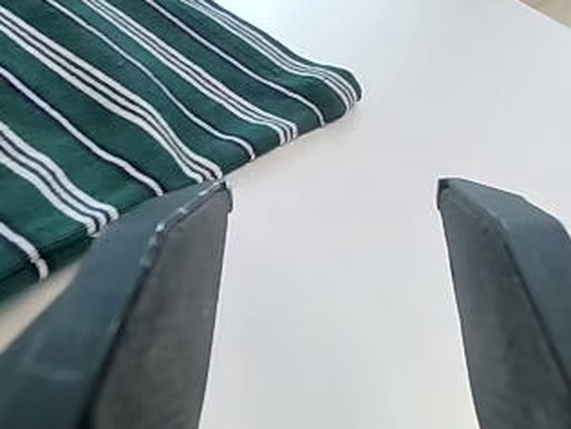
**Question:** In this picture, how far from the camera is point (x=299, y=152), in meters?
**Answer:** 0.208 meters from the camera.

**Question:** In this picture, how far from the camera is point (x=143, y=261), in meters?
**Answer:** 0.068 meters from the camera.

**Question:** In this picture, how far from the camera is point (x=385, y=9), in meters?
**Answer:** 0.309 meters from the camera.

**Question:** In this picture, how far from the camera is point (x=499, y=8), in meters?
**Answer:** 0.348 meters from the camera.

**Question:** In this picture, how far from the camera is point (x=6, y=160), in meters?
**Answer:** 0.167 meters from the camera.

**Question:** In this picture, how far from the camera is point (x=91, y=147), in meters?
**Answer:** 0.179 meters from the camera.

**Question:** Compute the depth of point (x=270, y=55) in camera coordinates. (in meters)
**Answer:** Depth: 0.238 meters.

**Question:** Please determine how far apart point (x=385, y=9) and point (x=143, y=261) are. (in meters)
**Answer:** Just about 0.281 meters.

